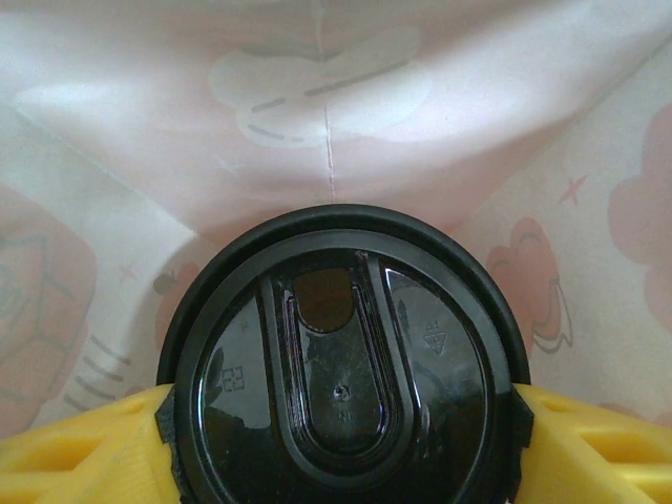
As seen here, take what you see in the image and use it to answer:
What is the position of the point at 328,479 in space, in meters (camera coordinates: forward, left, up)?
(0.080, 0.002, -0.045)

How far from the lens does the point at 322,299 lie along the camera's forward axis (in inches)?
3.55

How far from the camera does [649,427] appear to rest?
0.226 ft

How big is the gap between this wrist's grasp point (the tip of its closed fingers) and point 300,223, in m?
0.042

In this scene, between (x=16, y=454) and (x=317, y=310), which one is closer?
(x=16, y=454)

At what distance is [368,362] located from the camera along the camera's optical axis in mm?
86

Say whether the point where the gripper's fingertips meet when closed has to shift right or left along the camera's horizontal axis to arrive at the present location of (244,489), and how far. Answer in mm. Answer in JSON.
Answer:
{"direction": "left", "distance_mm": 20}

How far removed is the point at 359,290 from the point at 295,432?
32 millimetres

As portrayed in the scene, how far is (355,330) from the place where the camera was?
88mm

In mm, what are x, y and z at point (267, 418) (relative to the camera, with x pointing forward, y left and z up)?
(83, 14, -34)

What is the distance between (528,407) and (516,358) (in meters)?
0.015

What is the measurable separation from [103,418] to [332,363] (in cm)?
4.4

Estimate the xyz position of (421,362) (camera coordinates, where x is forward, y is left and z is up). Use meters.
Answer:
(0.086, -0.018, -0.023)

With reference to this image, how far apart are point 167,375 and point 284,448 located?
0.030 meters

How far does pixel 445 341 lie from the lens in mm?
87

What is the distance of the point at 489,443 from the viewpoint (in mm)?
81

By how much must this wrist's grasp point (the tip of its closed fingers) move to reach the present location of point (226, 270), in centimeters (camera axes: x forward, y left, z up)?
(0.1, 2.7, 3.1)

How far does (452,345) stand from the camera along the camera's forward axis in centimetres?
8.7

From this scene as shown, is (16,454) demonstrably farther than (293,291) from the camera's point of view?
No

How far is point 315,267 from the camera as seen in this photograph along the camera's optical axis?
0.300 feet

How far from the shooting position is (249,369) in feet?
0.282

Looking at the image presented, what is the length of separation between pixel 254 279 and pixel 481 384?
2.05 inches

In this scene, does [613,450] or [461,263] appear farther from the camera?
[461,263]

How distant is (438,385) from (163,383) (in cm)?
5.8
